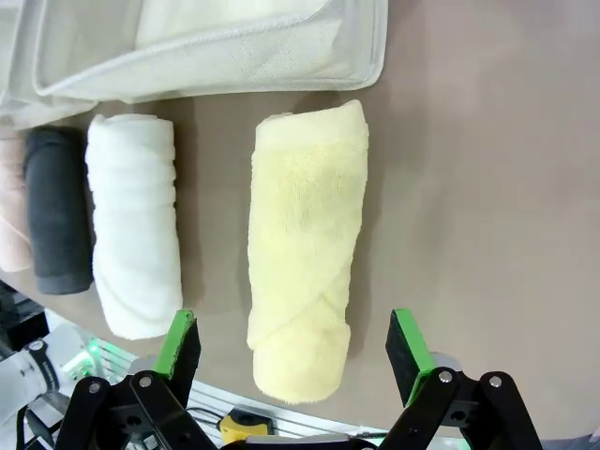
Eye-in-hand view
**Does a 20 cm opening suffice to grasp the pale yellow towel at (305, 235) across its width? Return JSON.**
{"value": true}

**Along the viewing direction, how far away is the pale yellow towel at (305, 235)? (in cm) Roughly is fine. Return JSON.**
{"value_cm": 22}

